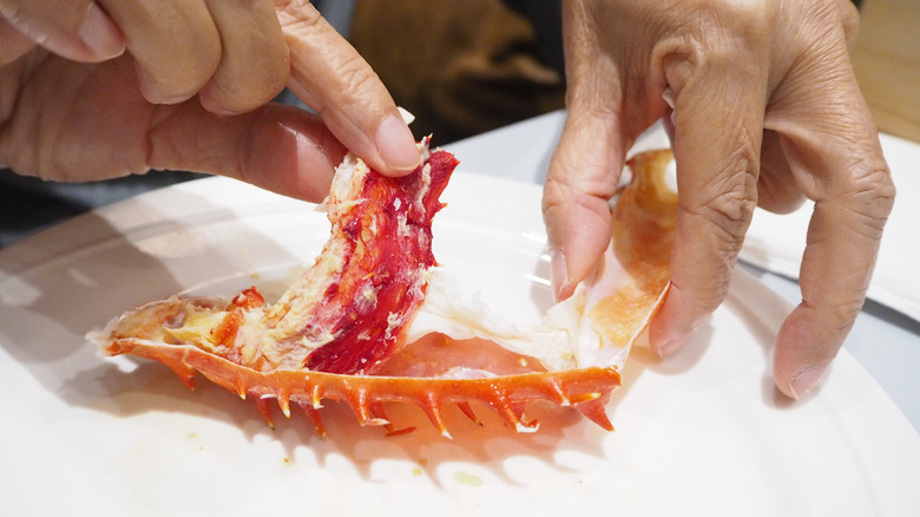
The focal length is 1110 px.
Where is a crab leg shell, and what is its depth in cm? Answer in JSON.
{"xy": [388, 387], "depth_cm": 26.4}
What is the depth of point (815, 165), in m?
0.298
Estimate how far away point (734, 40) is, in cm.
28.7
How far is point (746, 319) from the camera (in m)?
0.322
